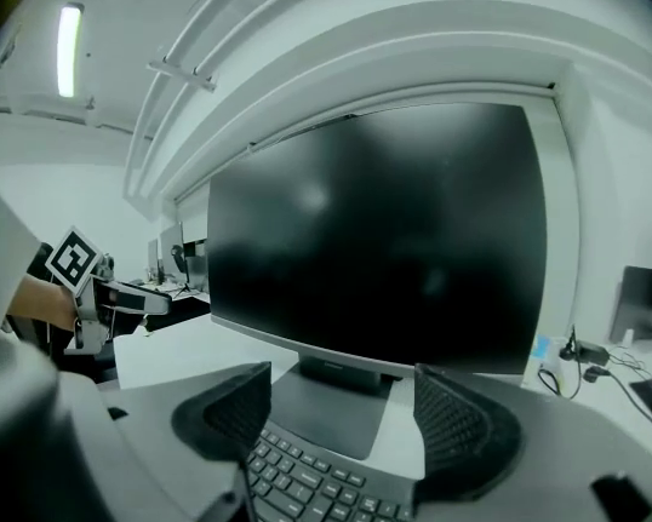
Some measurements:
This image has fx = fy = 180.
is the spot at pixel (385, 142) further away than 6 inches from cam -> Yes.
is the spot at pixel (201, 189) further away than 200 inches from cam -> No.
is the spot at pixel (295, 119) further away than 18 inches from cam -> Yes.
